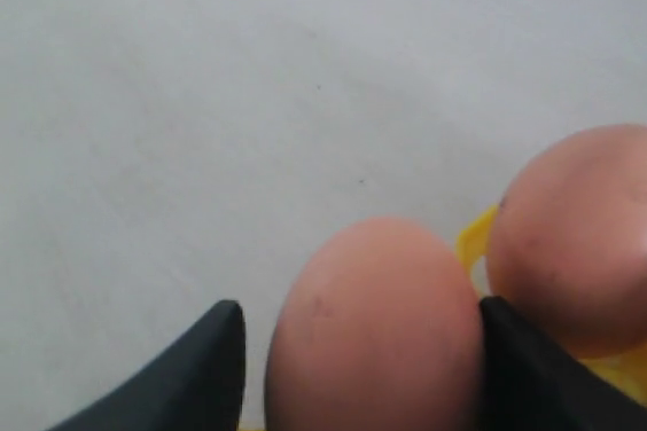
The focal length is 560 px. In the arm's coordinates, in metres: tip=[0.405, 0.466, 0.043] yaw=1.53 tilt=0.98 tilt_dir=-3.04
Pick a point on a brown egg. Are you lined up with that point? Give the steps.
Brown egg: pixel (373, 361)
Where the gripper would land if lowered vertically: (362, 338)
Error right in the picture ≈ 0.007 m
Error up in the picture ≈ -0.013 m
Picture right, in the arm's axes = (cos(yaw), sin(yaw)) = (cos(1.53), sin(1.53)) = (0.041, 0.999)
Picture up, in the arm's axes = (-sin(yaw), cos(yaw)) = (-0.999, 0.041)
Move = error right × picture right + error up × picture up = 0.007 × (0.041, 0.999) + (-0.013) × (-0.999, 0.041) = (0.013, 0.006) m
Goal = tip + move = (0.405, 0.466) + (0.013, 0.006) = (0.418, 0.472) m
Length of the move = √(0.013² + 0.006²) = 0.014 m
Lined up (within 0.02 m)? 0.014 < 0.02, so yes
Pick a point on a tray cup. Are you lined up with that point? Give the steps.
Tray cup: pixel (642, 367)
Where the gripper would land if lowered vertically: (362, 338)
Error right in the picture ≈ 0.063 m
Error up in the picture ≈ 0.002 m
Picture right, in the arm's axes = (cos(yaw), sin(yaw)) = (cos(1.53), sin(1.53)) = (0.041, 0.999)
Picture up, in the arm's axes = (-sin(yaw), cos(yaw)) = (-0.999, 0.041)
Move = error right × picture right + error up × picture up = 0.063 × (0.041, 0.999) + 0.002 × (-0.999, 0.041) = (0.001, 0.063) m
Goal = tip + move = (0.405, 0.466) + (0.001, 0.063) = (0.406, 0.529) m
Length of the move = √(0.001² + 0.063²) = 0.063 m
Lined up (within 0.02 m)? 0.063 ≥ 0.02, so no
